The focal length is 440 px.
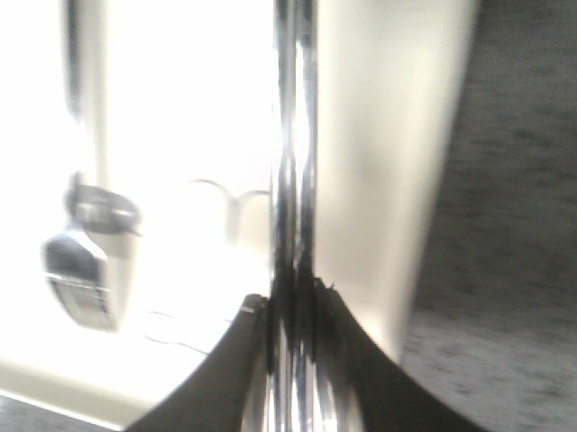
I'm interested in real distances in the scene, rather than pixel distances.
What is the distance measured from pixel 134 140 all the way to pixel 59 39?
43 mm

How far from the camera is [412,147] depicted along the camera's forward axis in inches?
5.61

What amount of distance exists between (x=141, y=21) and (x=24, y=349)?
0.147 meters

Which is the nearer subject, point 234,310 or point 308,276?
point 308,276

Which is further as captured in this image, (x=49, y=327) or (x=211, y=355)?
(x=49, y=327)

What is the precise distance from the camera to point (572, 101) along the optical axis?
0.135 meters

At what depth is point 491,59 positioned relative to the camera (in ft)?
0.446

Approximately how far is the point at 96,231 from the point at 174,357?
2.34 inches

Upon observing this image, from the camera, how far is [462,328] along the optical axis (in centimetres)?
15.8

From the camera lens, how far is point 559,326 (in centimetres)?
15.2

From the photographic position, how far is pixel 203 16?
0.479 feet

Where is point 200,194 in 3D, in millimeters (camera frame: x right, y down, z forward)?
(-31, -4, 161)

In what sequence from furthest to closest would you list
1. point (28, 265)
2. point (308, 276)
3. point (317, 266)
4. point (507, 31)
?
point (28, 265)
point (317, 266)
point (507, 31)
point (308, 276)

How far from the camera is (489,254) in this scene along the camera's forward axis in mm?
150

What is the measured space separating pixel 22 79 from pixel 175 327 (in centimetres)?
10.8

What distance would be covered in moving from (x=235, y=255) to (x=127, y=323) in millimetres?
56

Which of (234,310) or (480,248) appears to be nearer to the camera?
(480,248)

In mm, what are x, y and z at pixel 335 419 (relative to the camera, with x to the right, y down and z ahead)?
(9, 40, 83)

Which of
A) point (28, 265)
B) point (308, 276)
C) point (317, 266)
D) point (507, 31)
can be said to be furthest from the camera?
point (28, 265)

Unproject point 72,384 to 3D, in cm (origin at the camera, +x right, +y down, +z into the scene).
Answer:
(-9.1, 7.7, 19.2)

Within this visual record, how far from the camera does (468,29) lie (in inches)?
5.32

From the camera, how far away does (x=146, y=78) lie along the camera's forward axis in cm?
15.4
